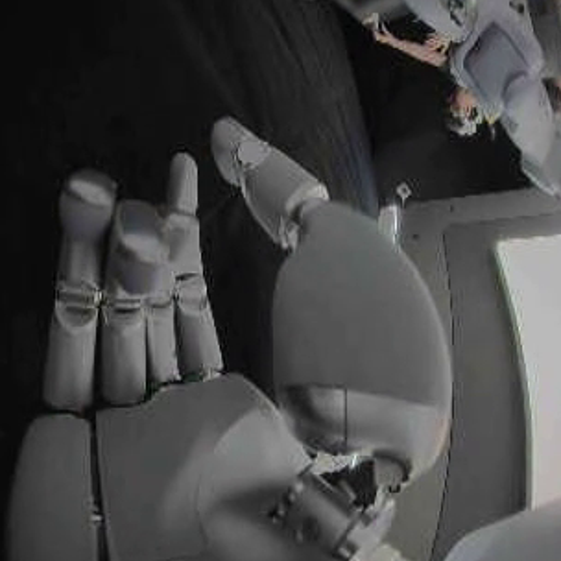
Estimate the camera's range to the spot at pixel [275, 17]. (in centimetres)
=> 105.9 cm
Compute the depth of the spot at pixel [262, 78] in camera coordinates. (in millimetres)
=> 994 mm
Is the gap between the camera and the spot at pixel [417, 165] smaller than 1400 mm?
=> nope
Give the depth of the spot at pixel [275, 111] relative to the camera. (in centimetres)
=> 110.7 cm
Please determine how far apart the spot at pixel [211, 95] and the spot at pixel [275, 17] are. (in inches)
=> 29.6 in
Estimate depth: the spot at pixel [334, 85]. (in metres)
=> 1.836 m
